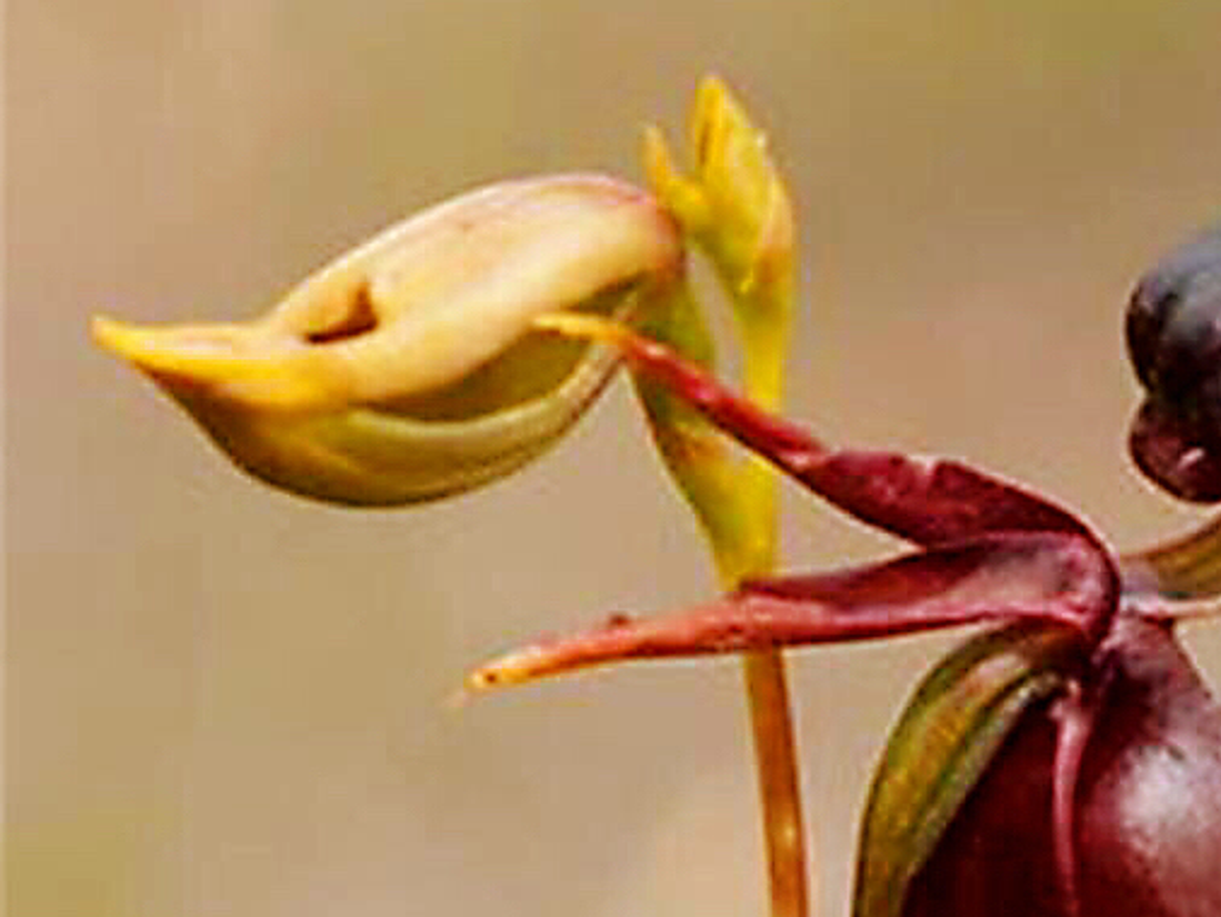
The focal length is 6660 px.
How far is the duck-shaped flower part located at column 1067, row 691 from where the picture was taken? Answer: About 13.6 cm.
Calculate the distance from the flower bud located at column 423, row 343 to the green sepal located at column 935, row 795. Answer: About 1.4 cm, straight-line.
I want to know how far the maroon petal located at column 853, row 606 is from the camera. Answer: That's 13.4 cm.
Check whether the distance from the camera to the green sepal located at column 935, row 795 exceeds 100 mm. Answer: yes
